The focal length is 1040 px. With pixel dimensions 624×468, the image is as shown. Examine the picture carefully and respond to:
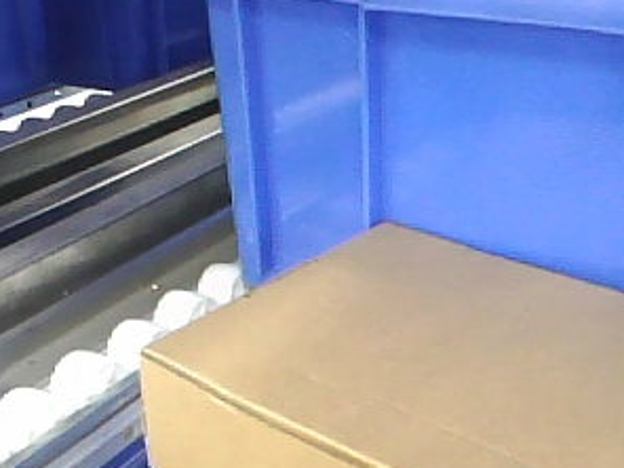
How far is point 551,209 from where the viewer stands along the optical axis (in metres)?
0.42

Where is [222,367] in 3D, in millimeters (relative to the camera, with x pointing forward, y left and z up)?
(360, 31, -47)

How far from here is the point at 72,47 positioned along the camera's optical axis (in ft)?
2.78

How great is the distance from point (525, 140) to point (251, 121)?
0.14 metres

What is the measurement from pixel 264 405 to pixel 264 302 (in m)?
0.07

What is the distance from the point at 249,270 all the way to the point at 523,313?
0.608 ft

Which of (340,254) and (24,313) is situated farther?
(24,313)

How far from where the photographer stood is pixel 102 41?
82.9cm

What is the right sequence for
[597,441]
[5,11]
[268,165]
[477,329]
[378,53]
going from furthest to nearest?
[5,11]
[268,165]
[378,53]
[477,329]
[597,441]

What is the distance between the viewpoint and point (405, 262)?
1.433 feet

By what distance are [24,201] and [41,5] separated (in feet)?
0.81

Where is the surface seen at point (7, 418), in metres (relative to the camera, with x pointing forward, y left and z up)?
(0.438, 0.130, -0.079)

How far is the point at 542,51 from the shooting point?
397 mm

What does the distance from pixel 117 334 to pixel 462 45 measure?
212mm

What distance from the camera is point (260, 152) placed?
0.51m

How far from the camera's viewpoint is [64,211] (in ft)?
2.07

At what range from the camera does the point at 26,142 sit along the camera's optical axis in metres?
0.69

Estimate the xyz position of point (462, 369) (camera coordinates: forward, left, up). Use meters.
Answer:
(0.357, -0.052, -0.047)

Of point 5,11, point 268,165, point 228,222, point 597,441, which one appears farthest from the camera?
point 5,11

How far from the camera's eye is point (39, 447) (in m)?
0.43

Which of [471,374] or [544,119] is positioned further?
[544,119]

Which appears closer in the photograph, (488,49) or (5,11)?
(488,49)

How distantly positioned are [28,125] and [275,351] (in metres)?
0.40
